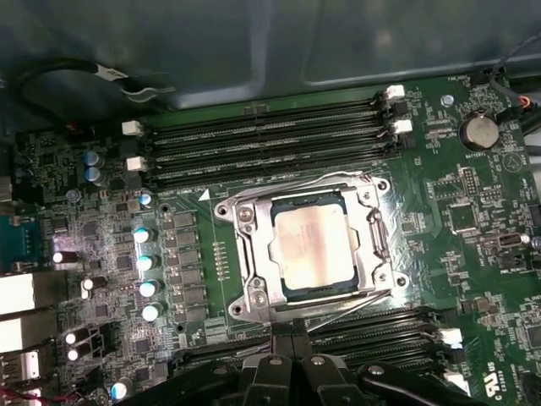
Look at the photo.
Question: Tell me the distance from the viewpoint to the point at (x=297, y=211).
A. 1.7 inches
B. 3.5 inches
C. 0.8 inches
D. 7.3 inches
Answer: D. 7.3 inches

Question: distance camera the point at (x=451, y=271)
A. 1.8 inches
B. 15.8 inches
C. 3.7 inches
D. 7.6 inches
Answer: D. 7.6 inches

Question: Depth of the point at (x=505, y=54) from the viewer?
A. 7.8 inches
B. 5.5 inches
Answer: A. 7.8 inches

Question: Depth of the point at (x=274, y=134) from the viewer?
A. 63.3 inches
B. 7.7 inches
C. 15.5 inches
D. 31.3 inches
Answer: B. 7.7 inches

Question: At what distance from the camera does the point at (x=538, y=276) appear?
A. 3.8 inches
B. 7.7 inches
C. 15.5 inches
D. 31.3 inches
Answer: B. 7.7 inches

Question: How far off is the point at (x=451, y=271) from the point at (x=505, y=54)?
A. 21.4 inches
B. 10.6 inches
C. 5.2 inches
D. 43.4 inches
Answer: C. 5.2 inches

